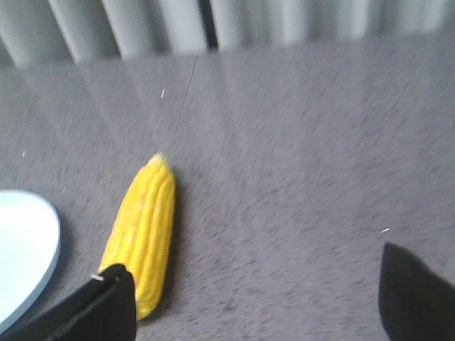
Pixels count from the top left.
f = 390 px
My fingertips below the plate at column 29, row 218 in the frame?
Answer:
Yes
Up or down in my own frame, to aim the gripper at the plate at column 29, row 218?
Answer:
down
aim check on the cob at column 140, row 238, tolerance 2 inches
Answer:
No
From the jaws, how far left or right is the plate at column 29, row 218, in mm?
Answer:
left by 228
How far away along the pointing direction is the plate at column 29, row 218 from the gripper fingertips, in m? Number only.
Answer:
0.258
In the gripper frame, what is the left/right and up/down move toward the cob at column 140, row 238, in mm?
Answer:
left by 93; down by 81
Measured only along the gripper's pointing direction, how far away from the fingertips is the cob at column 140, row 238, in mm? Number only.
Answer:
178
